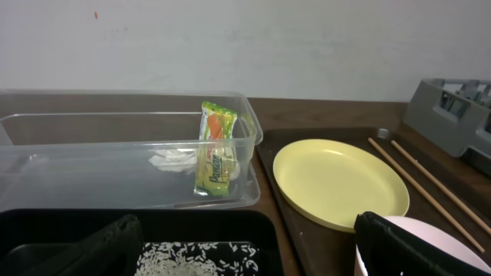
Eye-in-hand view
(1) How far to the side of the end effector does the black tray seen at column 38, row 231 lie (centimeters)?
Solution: Left: 20.3 cm.
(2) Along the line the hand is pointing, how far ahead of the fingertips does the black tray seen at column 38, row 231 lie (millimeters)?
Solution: 105 mm.
